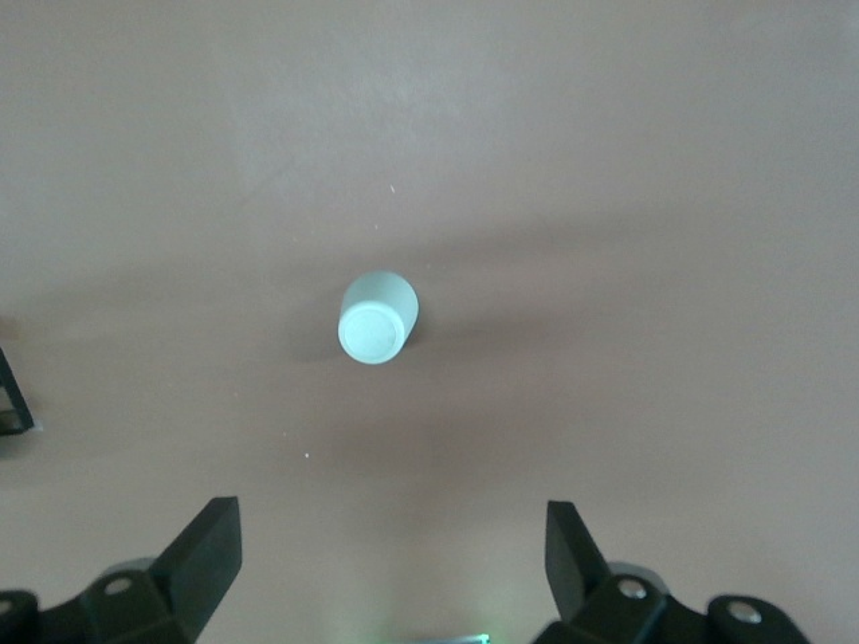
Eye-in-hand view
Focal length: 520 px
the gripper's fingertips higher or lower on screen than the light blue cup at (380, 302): lower
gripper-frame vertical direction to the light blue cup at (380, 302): up
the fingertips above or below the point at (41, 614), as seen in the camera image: above
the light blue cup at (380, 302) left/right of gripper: left
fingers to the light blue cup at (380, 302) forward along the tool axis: 28.1 cm
